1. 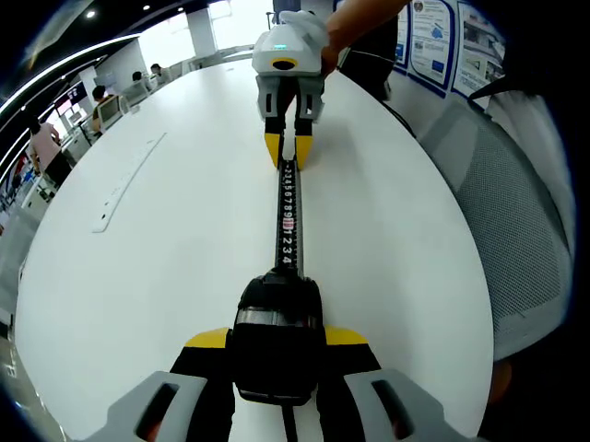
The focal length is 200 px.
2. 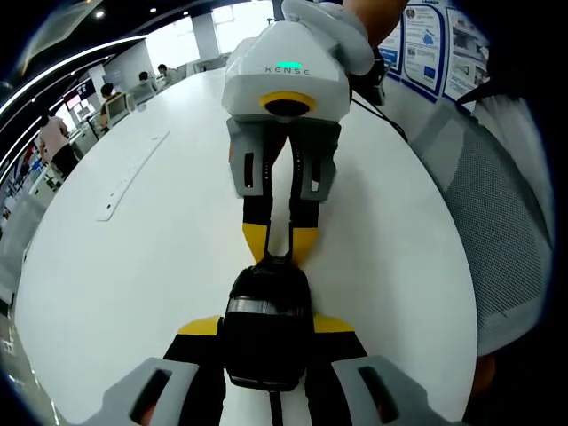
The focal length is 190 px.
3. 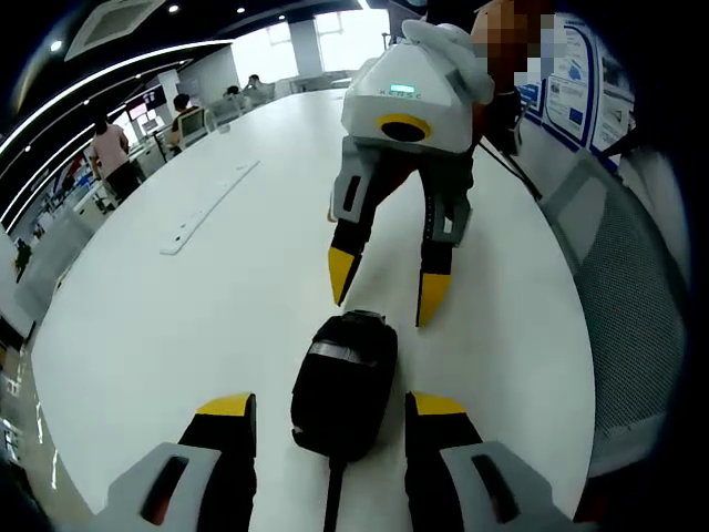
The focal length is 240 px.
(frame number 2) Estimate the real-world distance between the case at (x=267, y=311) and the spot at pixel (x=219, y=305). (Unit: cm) 10.1 centimeters
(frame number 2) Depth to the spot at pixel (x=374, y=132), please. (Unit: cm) 33.3 centimeters
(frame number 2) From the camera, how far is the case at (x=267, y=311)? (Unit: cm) 8.1 centimeters
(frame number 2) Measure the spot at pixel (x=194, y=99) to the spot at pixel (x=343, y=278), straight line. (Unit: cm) 76.0 centimeters
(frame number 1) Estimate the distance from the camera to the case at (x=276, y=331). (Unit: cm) 8.3 centimeters
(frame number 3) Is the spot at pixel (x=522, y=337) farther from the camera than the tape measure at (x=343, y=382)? yep
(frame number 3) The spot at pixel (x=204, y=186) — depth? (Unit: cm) 42.9 centimeters
